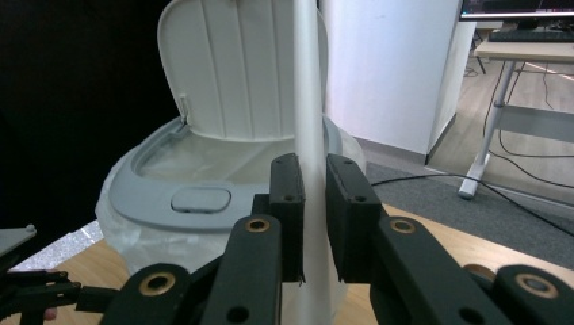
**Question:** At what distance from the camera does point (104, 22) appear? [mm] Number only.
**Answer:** 1039

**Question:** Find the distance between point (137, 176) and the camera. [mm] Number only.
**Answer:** 224

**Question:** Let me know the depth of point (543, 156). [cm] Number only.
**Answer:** 176.1

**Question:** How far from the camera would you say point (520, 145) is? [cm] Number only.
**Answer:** 187.5

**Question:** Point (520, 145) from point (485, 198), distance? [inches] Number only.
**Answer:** 27.8

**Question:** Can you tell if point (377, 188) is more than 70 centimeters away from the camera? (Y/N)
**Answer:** Y

